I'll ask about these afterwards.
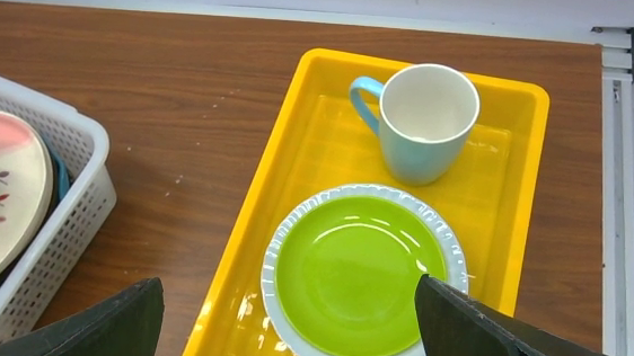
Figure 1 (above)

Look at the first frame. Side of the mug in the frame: right.
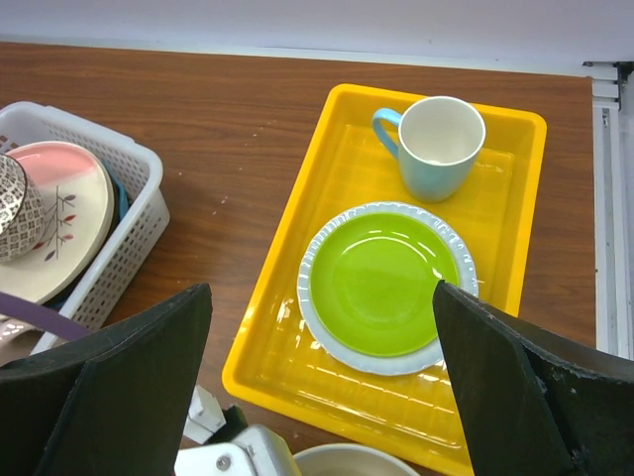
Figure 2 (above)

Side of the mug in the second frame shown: right.
